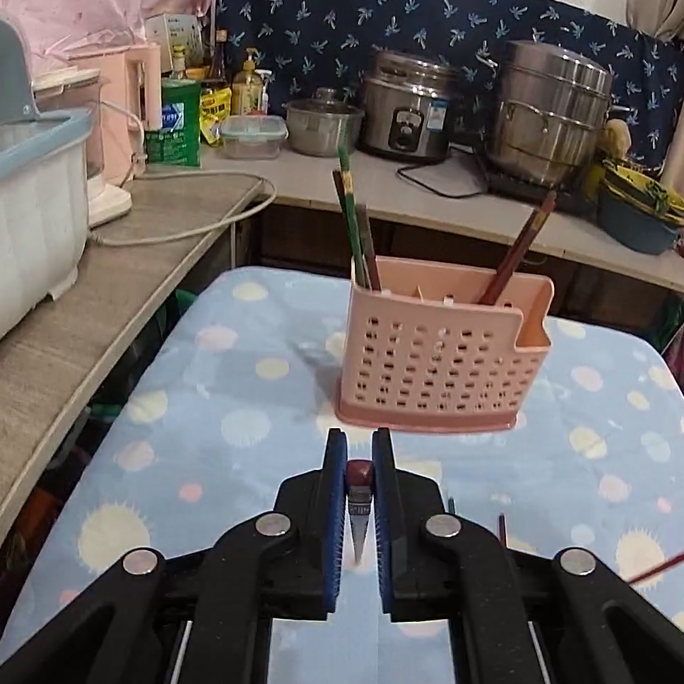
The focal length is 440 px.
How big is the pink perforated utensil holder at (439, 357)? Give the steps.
True span ≈ 15.8 cm
Edges: (436, 432), (456, 265)
Span in pixels = √((456 − 436)² + (432 − 265)²) = 168 px
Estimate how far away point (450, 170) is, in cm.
101.1
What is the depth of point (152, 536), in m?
0.28
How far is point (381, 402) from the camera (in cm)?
39.2
